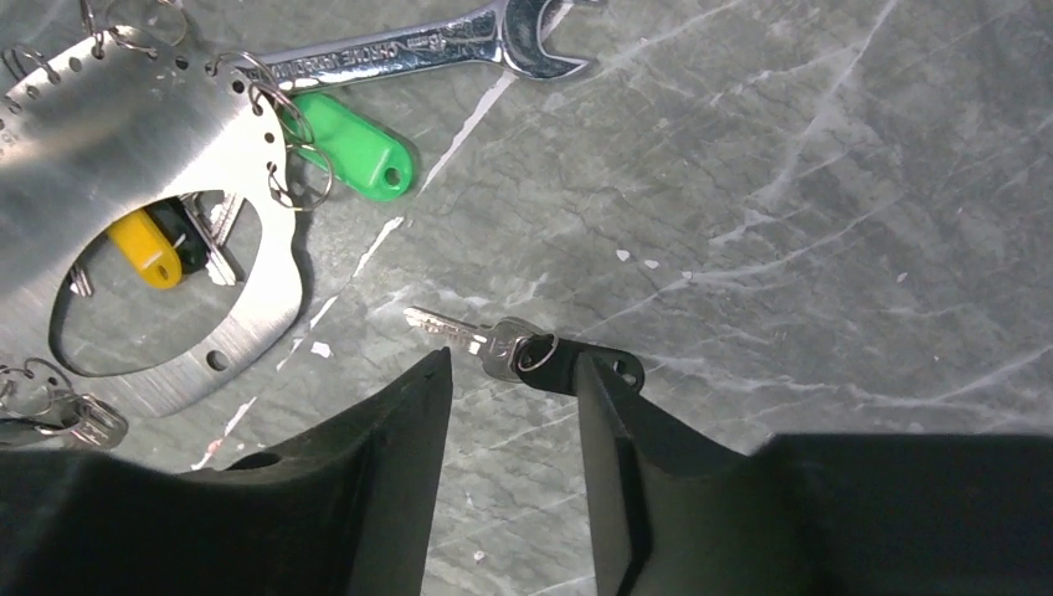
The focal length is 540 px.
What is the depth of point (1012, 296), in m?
0.187
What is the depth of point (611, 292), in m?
0.196
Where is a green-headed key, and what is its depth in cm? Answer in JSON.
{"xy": [361, 149], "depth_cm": 18.3}
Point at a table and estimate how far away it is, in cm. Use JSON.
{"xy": [808, 186], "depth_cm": 18.1}
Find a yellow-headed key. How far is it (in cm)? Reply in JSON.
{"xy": [142, 248], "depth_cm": 19.9}
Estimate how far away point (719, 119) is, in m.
0.178
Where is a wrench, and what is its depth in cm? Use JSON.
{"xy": [411, 56], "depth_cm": 17.5}
